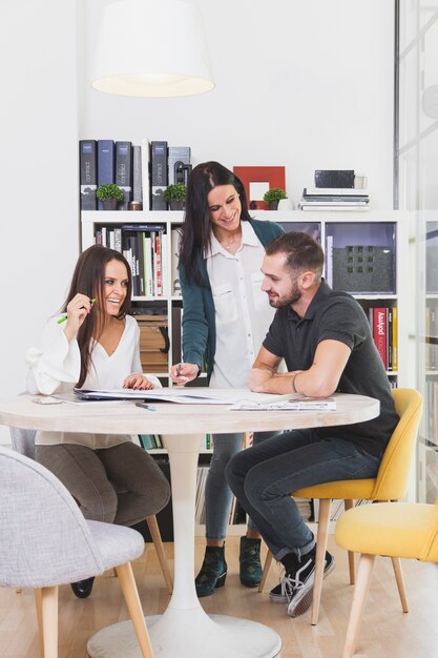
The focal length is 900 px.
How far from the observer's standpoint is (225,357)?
11.1 feet

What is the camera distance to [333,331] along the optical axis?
2684 millimetres

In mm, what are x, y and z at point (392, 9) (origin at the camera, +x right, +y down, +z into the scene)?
(878, -1614, 4578)

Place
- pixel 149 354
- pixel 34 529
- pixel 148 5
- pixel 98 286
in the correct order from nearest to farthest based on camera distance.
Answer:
pixel 34 529
pixel 148 5
pixel 98 286
pixel 149 354

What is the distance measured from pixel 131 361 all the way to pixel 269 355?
50cm

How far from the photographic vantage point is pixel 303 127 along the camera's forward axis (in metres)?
4.58

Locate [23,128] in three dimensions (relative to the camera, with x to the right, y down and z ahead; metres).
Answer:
(-0.92, -0.94, 4.24)

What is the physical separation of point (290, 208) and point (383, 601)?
1.92m

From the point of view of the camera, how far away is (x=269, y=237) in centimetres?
341

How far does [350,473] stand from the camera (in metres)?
2.84

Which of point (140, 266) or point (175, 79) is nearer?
point (175, 79)

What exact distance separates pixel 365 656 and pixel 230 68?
300 cm

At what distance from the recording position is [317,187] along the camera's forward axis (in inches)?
169

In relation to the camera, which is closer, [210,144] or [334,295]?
[334,295]

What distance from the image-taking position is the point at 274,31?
458 cm

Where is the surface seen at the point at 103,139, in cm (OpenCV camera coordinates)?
(-58, -96, 456)

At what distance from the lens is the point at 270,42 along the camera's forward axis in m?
4.58

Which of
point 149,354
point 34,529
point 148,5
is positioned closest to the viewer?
point 34,529

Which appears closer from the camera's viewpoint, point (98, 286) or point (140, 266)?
point (98, 286)

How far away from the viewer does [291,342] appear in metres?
2.97

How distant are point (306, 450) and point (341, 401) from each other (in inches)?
13.5

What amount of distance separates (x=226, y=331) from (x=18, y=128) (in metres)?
1.60

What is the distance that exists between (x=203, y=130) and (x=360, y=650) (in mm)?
2762
